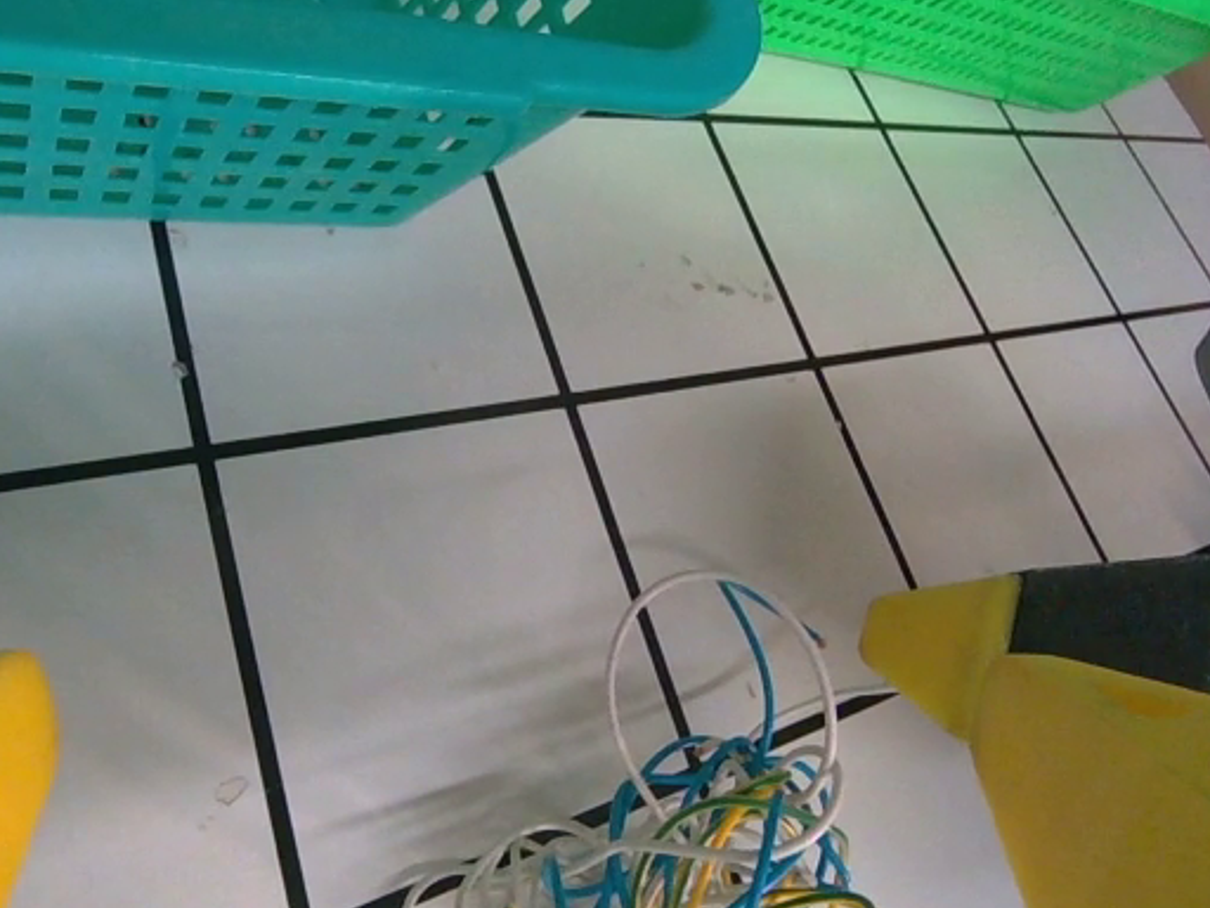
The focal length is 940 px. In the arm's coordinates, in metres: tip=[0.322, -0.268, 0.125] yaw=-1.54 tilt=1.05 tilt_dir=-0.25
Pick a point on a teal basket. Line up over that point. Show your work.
Teal basket: at (86, 1)
Going straight down, the gripper lands at: (248, 796)
Offset right in the picture ≈ -0.057 m
Offset up in the picture ≈ 0.083 m
Picture right, in the arm's axes = (cos(yaw), sin(yaw)) = (cos(-1.54), sin(-1.54)) = (0.031, -1.000)
Picture up, in the arm's axes = (-sin(yaw), cos(yaw)) = (1.000, 0.031)
Move = offset right · picture right + offset up · picture up = -0.057 · (0.031, -1.000) + 0.083 · (1.000, 0.031) = (0.081, 0.060) m
Goal = tip + move = (0.322, -0.268) + (0.081, 0.060) = (0.403, -0.208) m
Length of the move = √(0.081² + 0.060²) = 0.101 m
Lined up to begin with (within 0.02 m)? 0.101 ≥ 0.02, so no
